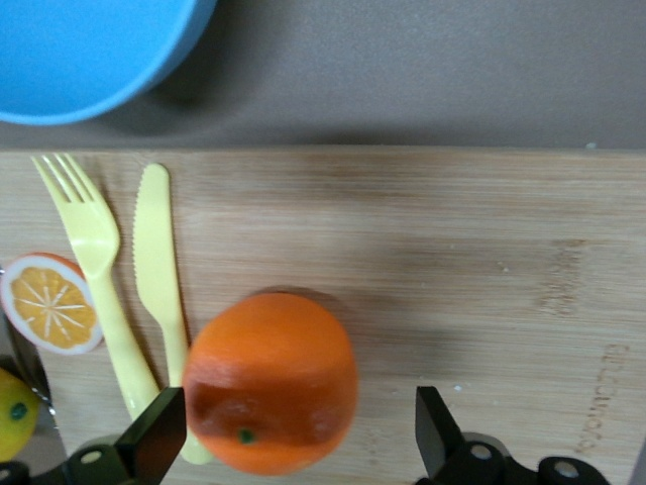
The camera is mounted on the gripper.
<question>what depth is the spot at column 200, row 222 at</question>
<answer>0.18 m.</answer>
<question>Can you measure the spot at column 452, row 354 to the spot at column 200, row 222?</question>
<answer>0.14 m.</answer>
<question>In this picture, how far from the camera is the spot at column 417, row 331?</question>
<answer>0.19 m.</answer>
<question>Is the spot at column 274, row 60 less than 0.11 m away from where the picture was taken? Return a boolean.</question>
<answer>False</answer>
